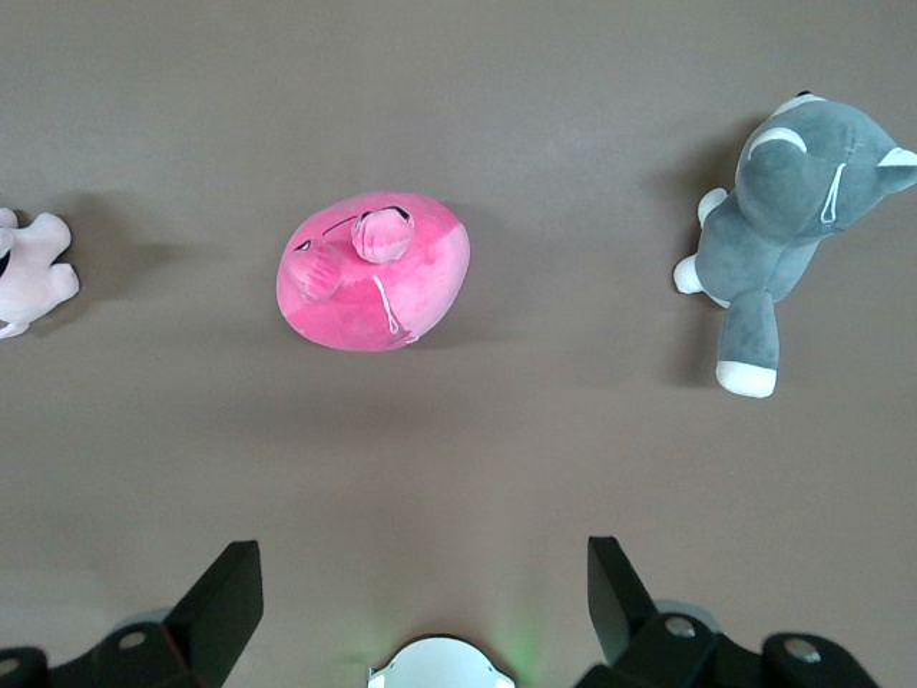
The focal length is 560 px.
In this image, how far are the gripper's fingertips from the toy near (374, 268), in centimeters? 32.7 cm
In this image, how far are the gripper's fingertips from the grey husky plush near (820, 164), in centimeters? 44.5 cm
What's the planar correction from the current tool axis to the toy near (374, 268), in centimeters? left: 5.9 cm, up: 8.9 cm
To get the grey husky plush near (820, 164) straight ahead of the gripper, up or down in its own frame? up
